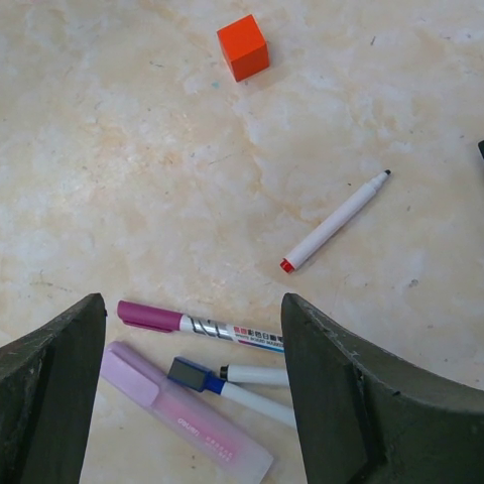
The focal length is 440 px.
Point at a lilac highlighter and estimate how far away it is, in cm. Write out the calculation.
Position in the image: (185, 413)
Opposite edges: (172, 428), (196, 397)
Size in the image = √((196 - 172)² + (428 - 397)²) = 39 px
Physical size ≈ 2.2 cm
Distance = focal length · physical size / size in the image = 440 · 2.2 / 39 = 24.8 cm
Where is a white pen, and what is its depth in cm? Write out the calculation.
Position in the image: (342, 214)
Opposite edges: (283, 269), (390, 170)
Size in the image = √((390 - 283)² + (269 - 170)²) = 146 px
Physical size ≈ 8.6 cm
Distance = focal length · physical size / size in the image = 440 · 8.6 / 146 = 25.9 cm
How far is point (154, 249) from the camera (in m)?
0.286
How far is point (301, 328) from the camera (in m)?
0.121
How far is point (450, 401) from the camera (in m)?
0.064
